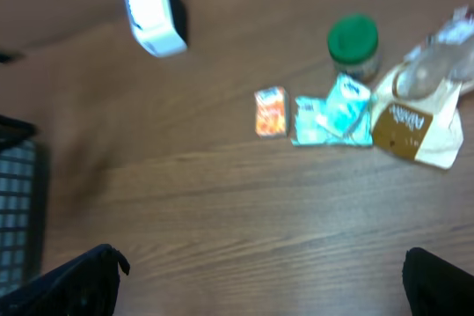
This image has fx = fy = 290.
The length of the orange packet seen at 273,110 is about 8.2 cm.
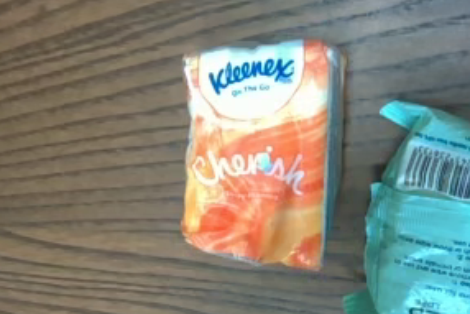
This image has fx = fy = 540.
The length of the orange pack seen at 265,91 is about 7.4 cm.
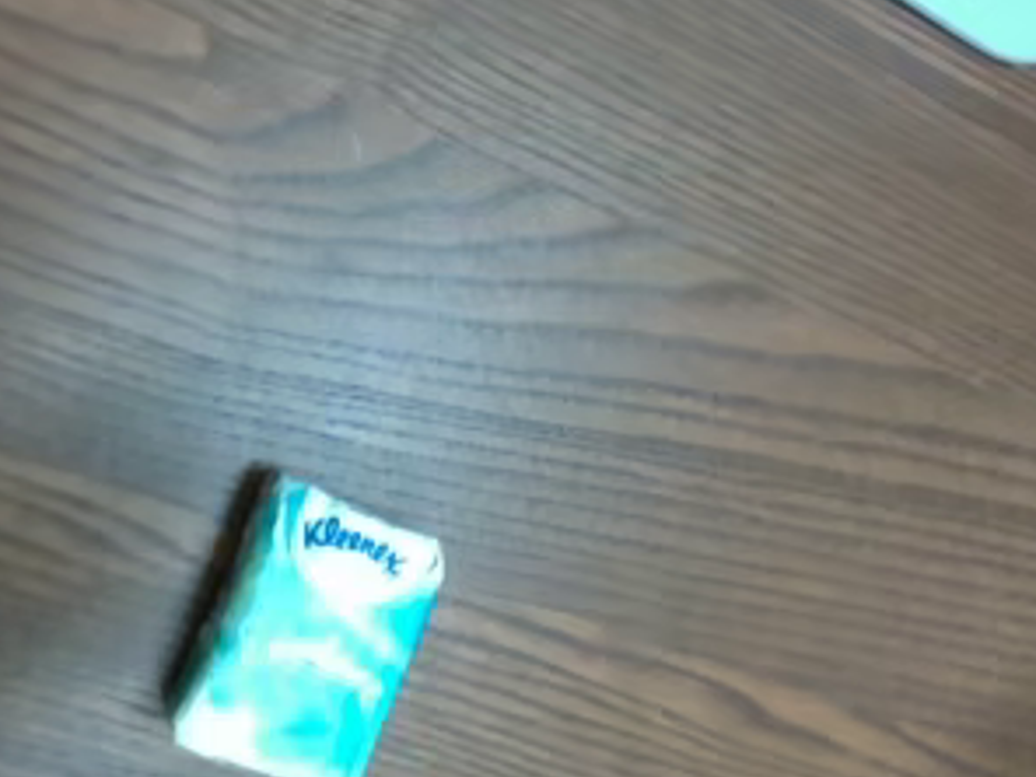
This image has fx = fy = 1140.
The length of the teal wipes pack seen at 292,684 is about 7.2 cm.
